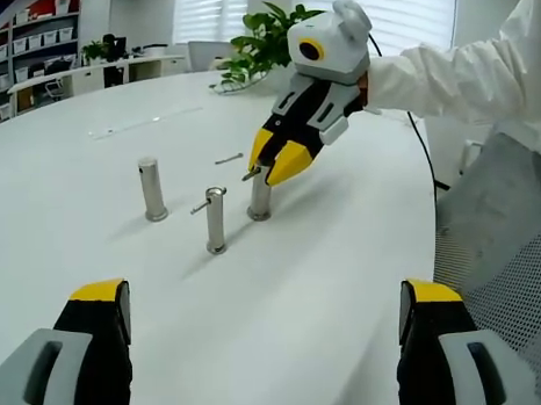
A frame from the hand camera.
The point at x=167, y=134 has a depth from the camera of 0.430 meters.
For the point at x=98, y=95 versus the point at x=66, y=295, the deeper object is the point at x=98, y=95.
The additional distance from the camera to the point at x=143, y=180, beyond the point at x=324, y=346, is 0.056 meters.
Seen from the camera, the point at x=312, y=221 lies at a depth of 0.274 meters.
